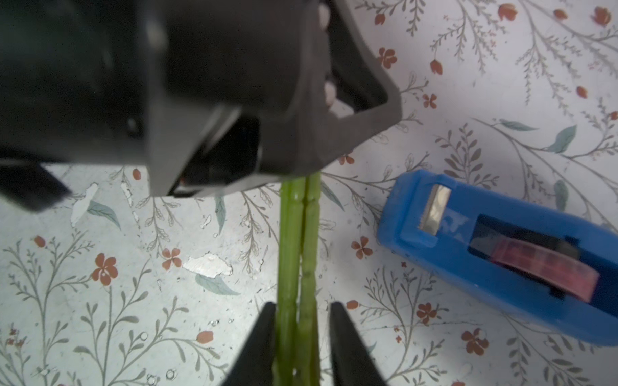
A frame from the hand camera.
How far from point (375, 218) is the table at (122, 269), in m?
About 0.180 meters

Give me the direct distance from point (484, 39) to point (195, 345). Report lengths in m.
About 0.300 meters

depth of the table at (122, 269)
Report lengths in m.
About 0.156 meters

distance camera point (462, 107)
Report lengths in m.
About 0.173 meters

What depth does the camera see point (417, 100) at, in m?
About 0.173 meters

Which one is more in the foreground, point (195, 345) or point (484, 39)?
Point (195, 345)

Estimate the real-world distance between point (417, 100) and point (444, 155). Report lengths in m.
About 0.044 meters

